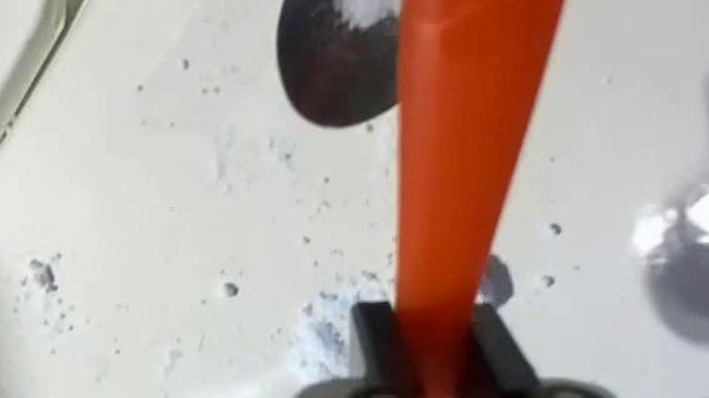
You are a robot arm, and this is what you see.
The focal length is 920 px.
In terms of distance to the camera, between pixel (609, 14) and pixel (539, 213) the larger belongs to pixel (539, 213).
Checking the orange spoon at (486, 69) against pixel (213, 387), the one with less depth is the orange spoon at (486, 69).
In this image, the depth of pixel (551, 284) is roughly 0.271m.
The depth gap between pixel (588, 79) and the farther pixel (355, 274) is 0.055m.
